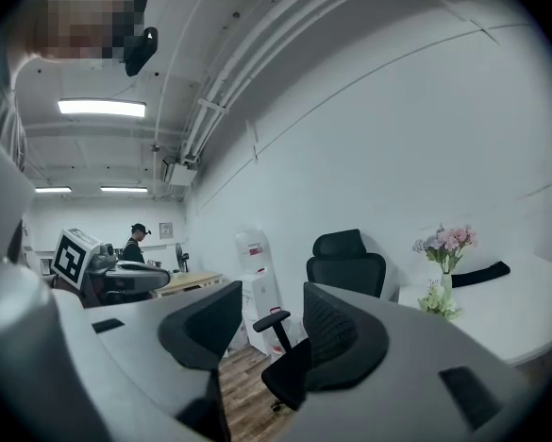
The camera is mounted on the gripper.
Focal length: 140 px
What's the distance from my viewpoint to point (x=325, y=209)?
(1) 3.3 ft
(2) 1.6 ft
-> 1
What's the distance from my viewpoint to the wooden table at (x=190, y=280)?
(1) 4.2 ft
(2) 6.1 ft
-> 2
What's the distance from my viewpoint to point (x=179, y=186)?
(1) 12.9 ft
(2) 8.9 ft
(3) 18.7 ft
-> 1
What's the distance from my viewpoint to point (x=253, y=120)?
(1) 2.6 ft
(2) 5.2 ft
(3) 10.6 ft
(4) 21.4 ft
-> 2
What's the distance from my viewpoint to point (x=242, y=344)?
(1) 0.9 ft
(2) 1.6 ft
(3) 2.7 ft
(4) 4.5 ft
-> 4
